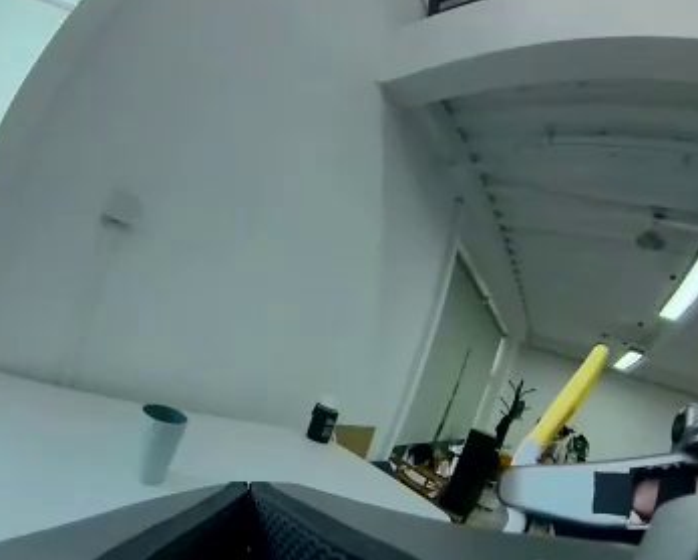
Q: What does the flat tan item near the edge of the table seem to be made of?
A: Cardboard
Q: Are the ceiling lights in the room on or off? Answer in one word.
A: On
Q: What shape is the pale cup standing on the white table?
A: It is a tall cylinder with a round opening at the top.
Q: Which is the more faraway one, point (308, 240) or point (471, 299)?
A: point (471, 299)
Q: How much is the distance from point (278, 148) to the cup seen at (163, 444)? Use centimetres. Digits only.
A: 96.0
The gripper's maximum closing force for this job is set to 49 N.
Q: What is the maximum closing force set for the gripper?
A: The maximum closing force is set to 49 N.
Q: Compared with point (65, 510), is point (127, 369) closer to the camera? (yes/no)
A: no
Q: Tell me the distance from the camera to the cup seen at (163, 444). Use centimetres. Digits only.
A: 34.3
